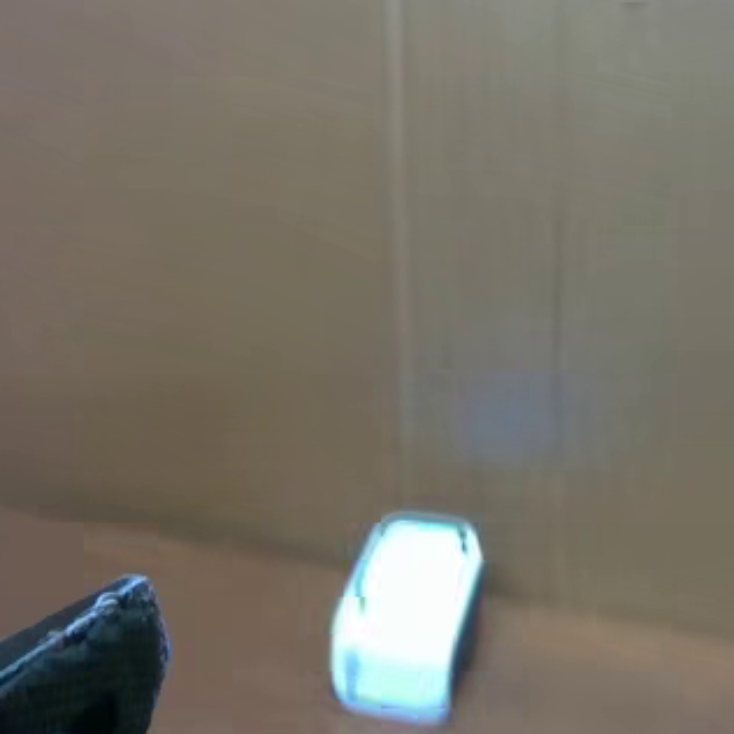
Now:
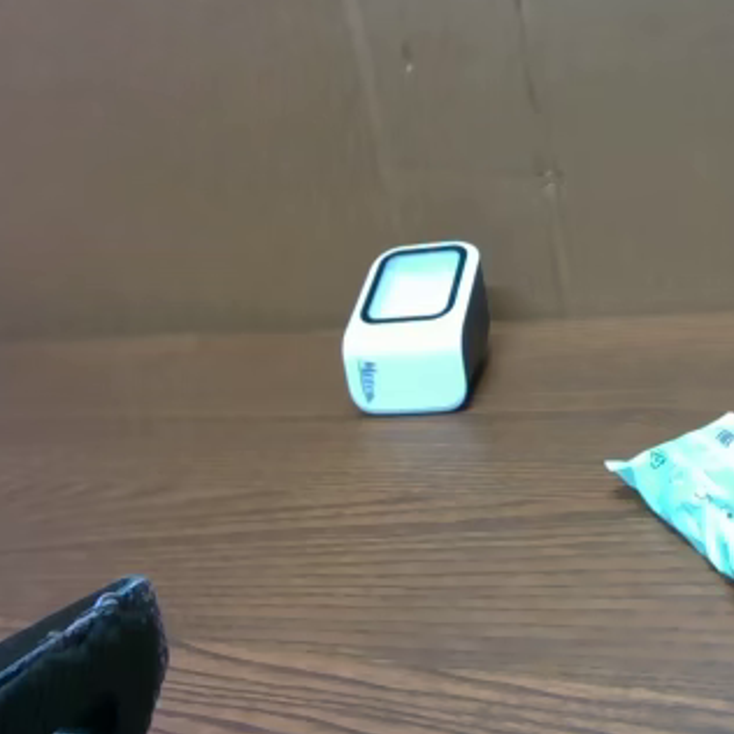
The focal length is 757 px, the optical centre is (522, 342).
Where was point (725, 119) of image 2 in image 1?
[732, 466]
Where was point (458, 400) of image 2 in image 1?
[442, 716]
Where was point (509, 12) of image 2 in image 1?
[548, 332]
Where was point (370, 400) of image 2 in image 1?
[352, 700]
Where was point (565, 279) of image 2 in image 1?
[559, 572]
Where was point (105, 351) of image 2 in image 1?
[94, 545]
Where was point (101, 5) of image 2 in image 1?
[173, 237]
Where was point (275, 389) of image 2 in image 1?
[257, 643]
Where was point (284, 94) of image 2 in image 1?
[325, 349]
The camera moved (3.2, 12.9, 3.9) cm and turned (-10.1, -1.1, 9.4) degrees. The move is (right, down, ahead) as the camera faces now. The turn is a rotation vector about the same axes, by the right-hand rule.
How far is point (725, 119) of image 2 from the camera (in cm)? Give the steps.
In image 1: (732, 466)
Lens distortion: small
With the camera's turn undone = (732, 466) rotated by (10.1, 1.1, -9.4) degrees = (752, 295)
Disparity in y = 295 - 119 = 176 px
Pixels from centre = 295 - 342 = -47 px
Depth = (focal length * move down - pixels from centre * move ahead) / disparity = (757 * 12.9 - (-47) * 3.9) / 176 = (9765.3 - (-183.3)) / 176 = 9948.6 / 176 = 56.5 cm
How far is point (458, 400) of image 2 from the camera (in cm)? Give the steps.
In image 1: (442, 716)
Lens distortion: small
With the camera's turn undone = (442, 716) rotated by (10.1, 1.1, -9.4) degrees = (509, 568)
Disparity in y = 568 - 400 = 168 px
Pixels from centre = 568 - 342 = 226 px
Depth = (focal length * move down - pixels from centre * move ahead) / disparity = (757 * 12.9 - 226 * 3.9) / 168 = (9765.3 - 881.4) / 168 = 8883.9 / 168 = 52.9 cm
